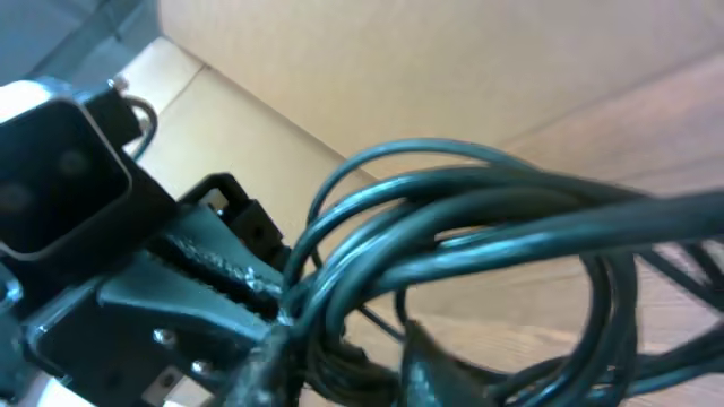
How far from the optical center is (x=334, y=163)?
1.145m

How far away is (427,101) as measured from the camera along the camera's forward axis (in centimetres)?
75.1

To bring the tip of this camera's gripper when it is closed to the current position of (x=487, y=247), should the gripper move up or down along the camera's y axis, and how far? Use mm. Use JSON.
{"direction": "up", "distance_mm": 26}

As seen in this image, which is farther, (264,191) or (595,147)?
(264,191)

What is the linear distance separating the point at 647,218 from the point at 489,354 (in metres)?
0.509

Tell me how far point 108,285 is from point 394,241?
0.331ft

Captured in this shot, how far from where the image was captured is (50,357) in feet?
0.384

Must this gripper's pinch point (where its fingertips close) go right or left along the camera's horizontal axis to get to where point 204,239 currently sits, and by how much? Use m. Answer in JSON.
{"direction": "left", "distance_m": 0.056}

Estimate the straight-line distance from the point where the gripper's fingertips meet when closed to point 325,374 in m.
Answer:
0.014

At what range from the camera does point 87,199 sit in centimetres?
12.5

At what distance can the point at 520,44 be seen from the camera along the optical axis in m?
0.560

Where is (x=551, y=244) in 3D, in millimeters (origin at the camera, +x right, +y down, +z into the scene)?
(36, 8, 69)

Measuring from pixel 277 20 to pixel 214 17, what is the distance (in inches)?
6.93

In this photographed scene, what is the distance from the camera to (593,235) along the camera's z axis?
6.6cm

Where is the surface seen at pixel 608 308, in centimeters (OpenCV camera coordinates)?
(6.4, 2.7, 9.4)

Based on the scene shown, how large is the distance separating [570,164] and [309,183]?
0.719 meters

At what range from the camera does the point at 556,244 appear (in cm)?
6.8

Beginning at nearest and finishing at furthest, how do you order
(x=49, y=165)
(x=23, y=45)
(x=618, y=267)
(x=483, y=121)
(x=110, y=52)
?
1. (x=618, y=267)
2. (x=49, y=165)
3. (x=483, y=121)
4. (x=23, y=45)
5. (x=110, y=52)

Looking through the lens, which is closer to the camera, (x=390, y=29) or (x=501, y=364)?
(x=501, y=364)

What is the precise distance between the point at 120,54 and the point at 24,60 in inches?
25.77

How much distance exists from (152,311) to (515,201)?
0.109 metres

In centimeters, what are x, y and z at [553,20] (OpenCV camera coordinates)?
(27.1, -25.2, 50.8)

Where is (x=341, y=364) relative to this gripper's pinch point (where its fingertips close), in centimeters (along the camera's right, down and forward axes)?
(-0.5, 0.8, 0.2)

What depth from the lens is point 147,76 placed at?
0.992 meters

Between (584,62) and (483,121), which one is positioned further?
(483,121)

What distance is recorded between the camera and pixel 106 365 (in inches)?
5.11

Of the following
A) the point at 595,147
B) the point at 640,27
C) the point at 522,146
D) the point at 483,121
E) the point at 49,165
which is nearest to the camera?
the point at 49,165
